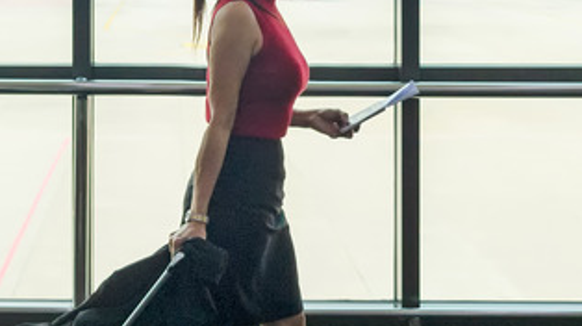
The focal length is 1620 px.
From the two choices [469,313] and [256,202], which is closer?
[256,202]

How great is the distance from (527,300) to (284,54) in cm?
210

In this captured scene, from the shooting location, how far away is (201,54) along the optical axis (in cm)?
526

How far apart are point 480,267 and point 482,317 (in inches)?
55.0

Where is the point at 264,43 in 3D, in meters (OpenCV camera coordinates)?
(-0.05, -0.23, 3.17)

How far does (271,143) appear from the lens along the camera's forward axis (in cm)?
322

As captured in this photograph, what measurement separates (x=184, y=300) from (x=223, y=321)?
157 mm

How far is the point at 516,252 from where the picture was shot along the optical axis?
10.8 metres

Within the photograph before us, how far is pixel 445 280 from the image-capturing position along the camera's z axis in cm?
535

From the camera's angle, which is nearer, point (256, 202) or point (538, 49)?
point (256, 202)

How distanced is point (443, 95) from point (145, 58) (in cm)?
103

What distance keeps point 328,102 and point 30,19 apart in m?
1.01

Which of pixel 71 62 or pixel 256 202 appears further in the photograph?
pixel 71 62

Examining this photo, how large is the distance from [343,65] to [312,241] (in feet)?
2.56

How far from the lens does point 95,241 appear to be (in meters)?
4.83

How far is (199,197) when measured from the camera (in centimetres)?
312

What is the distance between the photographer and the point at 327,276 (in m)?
5.40

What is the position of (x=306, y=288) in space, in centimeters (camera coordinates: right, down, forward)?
(5, 40, 514)

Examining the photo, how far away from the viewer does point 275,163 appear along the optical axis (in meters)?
3.22

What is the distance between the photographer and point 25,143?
60.1 feet

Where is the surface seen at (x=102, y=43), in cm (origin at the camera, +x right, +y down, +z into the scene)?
(-59, -38, 511)
